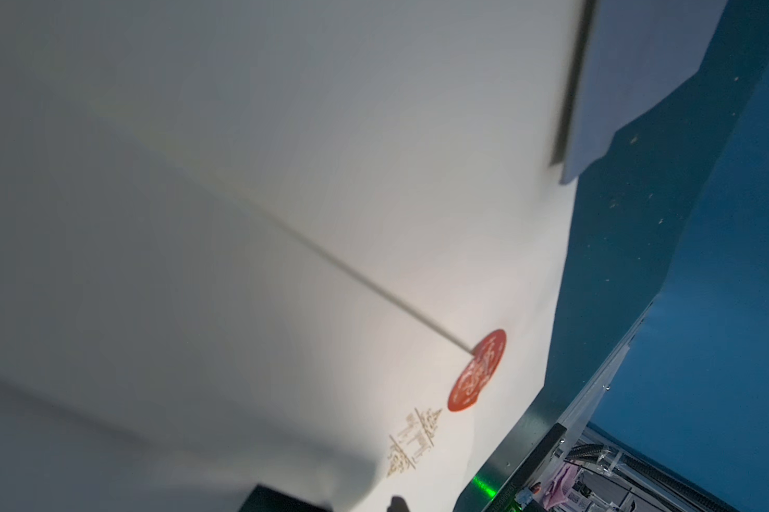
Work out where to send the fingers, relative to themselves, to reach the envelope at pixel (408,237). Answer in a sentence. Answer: The end effector reaches the envelope at pixel (408,237) with its fingertips after moving 0.3 inches to the right, 2.8 inches up and 0.1 inches back.
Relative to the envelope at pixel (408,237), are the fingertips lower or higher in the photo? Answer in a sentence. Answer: In the photo, the fingertips appear lower than the envelope at pixel (408,237).
